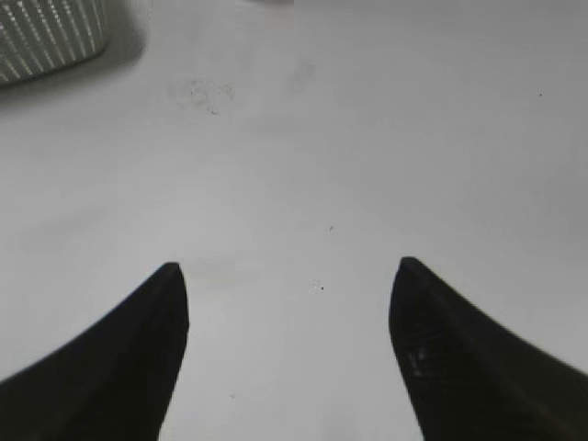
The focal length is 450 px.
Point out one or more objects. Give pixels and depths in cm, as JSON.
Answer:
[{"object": "basket", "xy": [50, 38], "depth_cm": 40.2}]

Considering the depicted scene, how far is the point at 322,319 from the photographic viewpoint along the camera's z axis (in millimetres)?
324

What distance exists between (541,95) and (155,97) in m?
0.372

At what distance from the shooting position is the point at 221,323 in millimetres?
322

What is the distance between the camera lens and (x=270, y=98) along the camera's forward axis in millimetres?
434

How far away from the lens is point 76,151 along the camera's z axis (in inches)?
15.64

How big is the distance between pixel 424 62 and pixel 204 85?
8.82 inches

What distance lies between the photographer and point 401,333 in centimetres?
11.3

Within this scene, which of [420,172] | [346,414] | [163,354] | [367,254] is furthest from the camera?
[420,172]

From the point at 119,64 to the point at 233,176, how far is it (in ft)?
0.591

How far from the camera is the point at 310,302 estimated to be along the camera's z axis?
33.1 cm

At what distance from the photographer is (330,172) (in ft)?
1.285

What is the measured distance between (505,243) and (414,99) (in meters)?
0.163

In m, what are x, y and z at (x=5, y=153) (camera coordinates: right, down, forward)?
(-0.253, -0.043, 0.395)

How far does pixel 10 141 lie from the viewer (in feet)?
1.316

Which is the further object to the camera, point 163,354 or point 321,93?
point 321,93

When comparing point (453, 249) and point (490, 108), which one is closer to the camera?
point (453, 249)

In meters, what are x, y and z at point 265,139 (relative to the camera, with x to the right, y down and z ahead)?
(-0.027, -0.059, 0.409)
